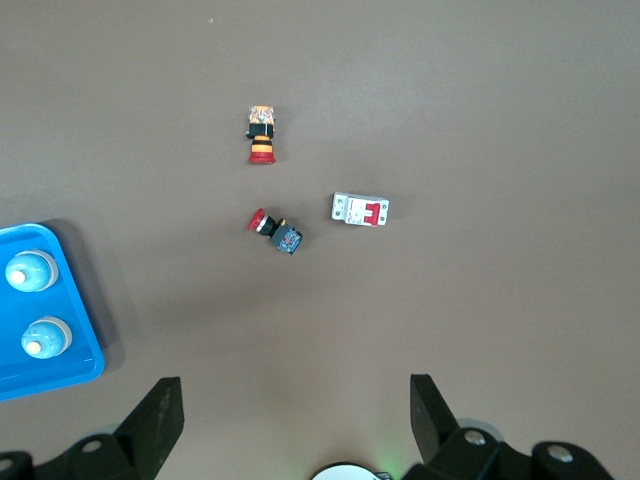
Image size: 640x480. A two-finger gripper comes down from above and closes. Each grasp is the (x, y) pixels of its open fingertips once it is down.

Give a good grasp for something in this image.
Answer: [[357, 228], [361, 187]]

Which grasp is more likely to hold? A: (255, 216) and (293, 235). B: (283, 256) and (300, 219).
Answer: B

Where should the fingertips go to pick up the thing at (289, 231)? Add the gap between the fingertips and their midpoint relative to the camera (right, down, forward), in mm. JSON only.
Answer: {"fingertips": [[266, 243], [288, 212]], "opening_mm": 59, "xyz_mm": [-68, -20, 587]}

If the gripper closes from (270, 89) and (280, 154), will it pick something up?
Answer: No

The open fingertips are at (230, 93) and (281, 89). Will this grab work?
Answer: No

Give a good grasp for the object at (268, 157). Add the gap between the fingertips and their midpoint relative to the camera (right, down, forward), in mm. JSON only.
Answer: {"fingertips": [[240, 135], [280, 135]], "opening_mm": 59, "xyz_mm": [-89, -153, 557]}

